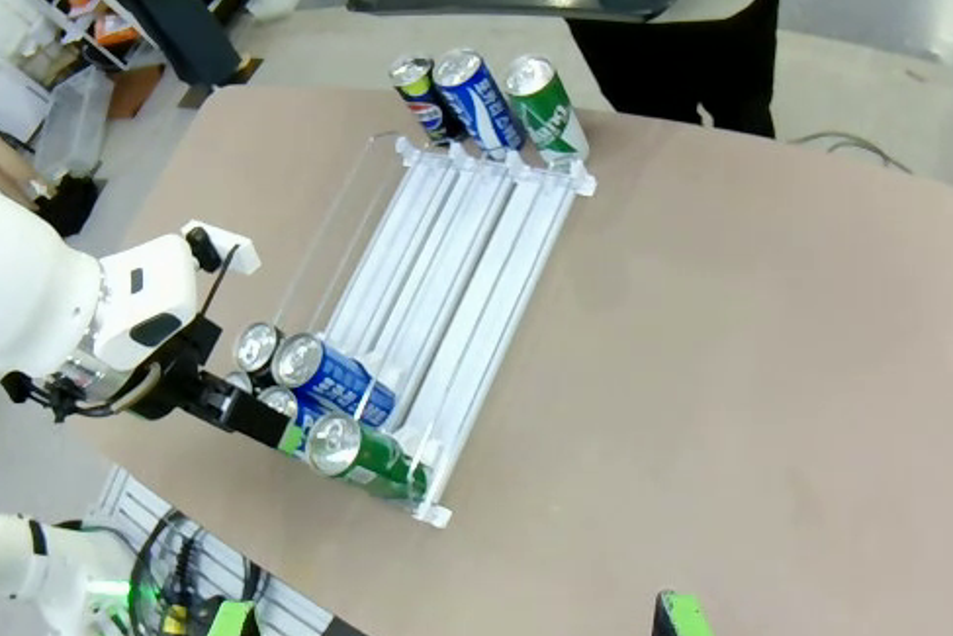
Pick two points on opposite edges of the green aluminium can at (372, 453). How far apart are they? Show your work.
Physical size ≈ 4.6 cm
Endpoints: (357, 484), (382, 433)
Apparent size = √((382 - 357)² + (484 - 433)²) = 57 px
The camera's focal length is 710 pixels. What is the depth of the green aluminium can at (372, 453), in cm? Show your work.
Distance from the camera = focal length × physical size / apparent size = 710 × 4.6 / 57 = 57.3 cm
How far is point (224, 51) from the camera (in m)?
2.400
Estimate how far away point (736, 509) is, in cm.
55.3
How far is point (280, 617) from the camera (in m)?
0.861
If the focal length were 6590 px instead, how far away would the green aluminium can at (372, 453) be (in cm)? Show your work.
Distance from the camera = focal length × physical size / apparent size = 6590 × 4.6 / 57 = 531.8 cm
